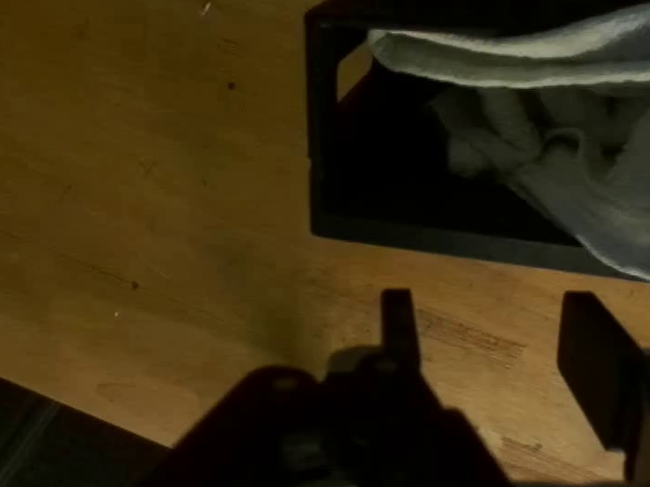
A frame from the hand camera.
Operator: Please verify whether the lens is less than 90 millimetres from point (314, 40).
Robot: No
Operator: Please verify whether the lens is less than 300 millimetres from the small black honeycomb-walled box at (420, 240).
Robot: Yes
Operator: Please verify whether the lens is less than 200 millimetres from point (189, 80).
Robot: No
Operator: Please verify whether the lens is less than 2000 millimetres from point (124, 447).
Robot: Yes
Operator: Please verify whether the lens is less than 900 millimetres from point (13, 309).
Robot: Yes
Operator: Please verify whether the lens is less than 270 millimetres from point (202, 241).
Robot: No
